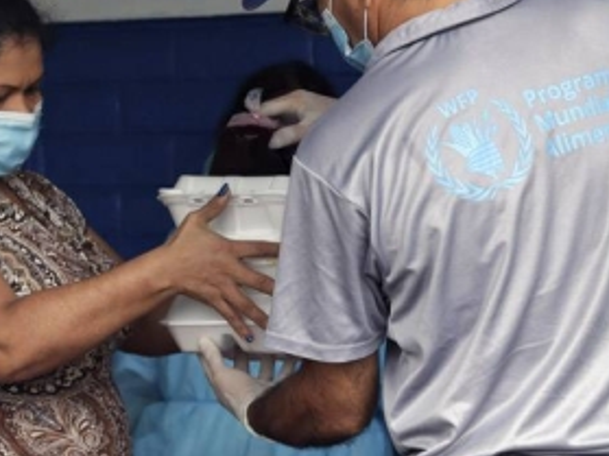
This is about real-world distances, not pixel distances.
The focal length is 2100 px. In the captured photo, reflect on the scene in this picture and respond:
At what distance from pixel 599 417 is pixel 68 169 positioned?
3.34 meters

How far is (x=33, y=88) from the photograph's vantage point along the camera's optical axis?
10.7ft

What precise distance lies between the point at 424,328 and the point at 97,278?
0.57m

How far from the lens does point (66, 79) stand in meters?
5.77

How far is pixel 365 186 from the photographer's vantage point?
8.46 ft

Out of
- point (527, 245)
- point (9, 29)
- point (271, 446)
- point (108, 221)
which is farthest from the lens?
point (108, 221)

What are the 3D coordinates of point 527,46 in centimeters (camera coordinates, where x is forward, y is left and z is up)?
(263, -28, 23)

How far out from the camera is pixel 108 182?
18.8 ft

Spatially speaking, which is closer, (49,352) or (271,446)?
(49,352)

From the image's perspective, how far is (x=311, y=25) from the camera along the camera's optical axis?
2.90 meters

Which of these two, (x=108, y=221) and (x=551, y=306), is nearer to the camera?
(x=551, y=306)

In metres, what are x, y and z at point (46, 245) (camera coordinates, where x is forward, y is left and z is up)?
(3.19, 0.39, -0.03)

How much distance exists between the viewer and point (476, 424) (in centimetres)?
263

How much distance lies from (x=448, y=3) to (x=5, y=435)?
0.94m

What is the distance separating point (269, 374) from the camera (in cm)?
319

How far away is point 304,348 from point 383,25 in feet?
1.42

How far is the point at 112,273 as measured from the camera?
9.76 ft

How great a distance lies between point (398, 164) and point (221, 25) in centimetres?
301

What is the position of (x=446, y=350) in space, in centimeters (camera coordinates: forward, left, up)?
(263, -18, -15)

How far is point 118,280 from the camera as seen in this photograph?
297cm

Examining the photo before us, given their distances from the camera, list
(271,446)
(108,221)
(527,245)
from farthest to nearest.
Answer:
(108,221) → (271,446) → (527,245)

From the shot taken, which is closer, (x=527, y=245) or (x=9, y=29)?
(x=527, y=245)

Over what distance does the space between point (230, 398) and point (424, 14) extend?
2.25 feet
